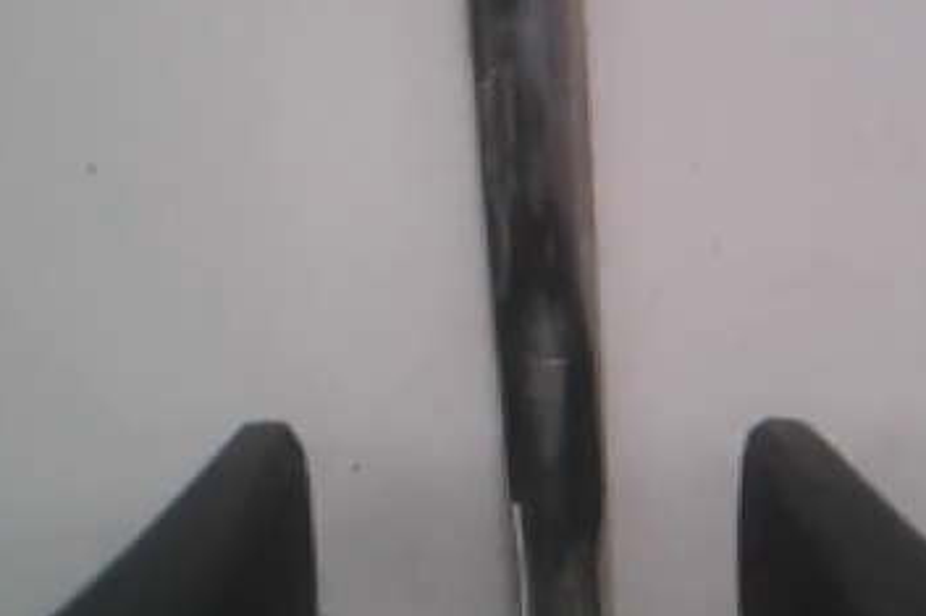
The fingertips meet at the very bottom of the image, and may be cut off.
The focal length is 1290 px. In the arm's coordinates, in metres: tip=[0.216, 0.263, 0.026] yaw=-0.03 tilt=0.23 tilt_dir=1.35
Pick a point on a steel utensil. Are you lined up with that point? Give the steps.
Steel utensil: at (531, 153)
Where the gripper would land: (496, 511)
Error right in the image ≈ 0.003 m
Error up in the image ≈ 0.040 m
Image right, in the arm's axes = (cos(yaw), sin(yaw)) = (cos(-0.03), sin(-0.03)) = (1.000, -0.030)
Image up, in the arm's axes = (-sin(yaw), cos(yaw)) = (0.030, 1.000)
Move = error right · image right + error up · image up = 0.003 · (1.000, -0.030) + 0.040 · (0.030, 1.000) = (0.004, 0.040) m
New position = tip + move = (0.216, 0.263) + (0.004, 0.040) = (0.220, 0.303) m
Distance to move = √(0.004² + 0.040²) = 0.040 m
Lined up (within 0.02 m)? 0.040 ≥ 0.02, so no
